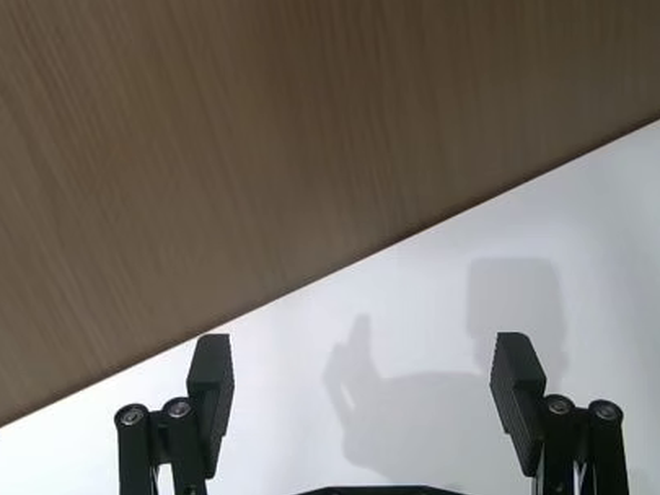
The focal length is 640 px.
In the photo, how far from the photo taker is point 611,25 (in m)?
0.452

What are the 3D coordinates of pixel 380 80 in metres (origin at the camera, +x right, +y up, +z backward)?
(0.031, 0.102, -0.389)

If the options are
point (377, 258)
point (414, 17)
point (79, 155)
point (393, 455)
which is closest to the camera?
point (393, 455)

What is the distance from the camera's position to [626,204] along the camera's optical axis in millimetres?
415

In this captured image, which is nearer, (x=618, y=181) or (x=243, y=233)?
(x=243, y=233)

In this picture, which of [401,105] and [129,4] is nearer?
[129,4]

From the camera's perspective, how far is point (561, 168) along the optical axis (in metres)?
0.468

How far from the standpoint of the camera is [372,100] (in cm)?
39.3

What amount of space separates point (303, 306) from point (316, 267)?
36mm

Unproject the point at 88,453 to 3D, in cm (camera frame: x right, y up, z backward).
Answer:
(-12.5, -10.7, -33.6)

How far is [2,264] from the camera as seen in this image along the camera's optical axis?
0.336 meters

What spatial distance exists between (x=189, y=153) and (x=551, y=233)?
0.229 meters

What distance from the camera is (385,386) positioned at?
32.7 cm

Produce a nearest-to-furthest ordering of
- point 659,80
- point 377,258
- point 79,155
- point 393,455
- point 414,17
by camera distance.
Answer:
point 393,455 → point 79,155 → point 414,17 → point 377,258 → point 659,80

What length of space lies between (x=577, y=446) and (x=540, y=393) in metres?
0.017

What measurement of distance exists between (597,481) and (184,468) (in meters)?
0.091

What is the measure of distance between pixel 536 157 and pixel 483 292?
0.152 meters

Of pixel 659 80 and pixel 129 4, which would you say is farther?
pixel 659 80

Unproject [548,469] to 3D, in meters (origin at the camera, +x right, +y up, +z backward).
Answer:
(0.049, -0.050, -0.144)

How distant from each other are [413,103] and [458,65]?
3.9cm

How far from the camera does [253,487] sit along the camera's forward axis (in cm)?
29.4

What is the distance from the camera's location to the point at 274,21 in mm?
346

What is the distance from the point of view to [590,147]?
0.493 metres
